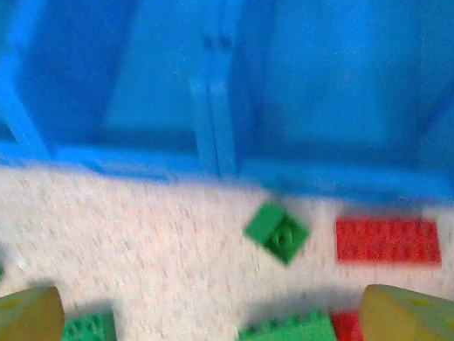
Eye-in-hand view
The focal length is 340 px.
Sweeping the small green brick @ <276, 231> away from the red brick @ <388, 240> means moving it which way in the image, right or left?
left
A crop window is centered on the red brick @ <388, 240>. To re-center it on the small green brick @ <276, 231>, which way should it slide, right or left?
left
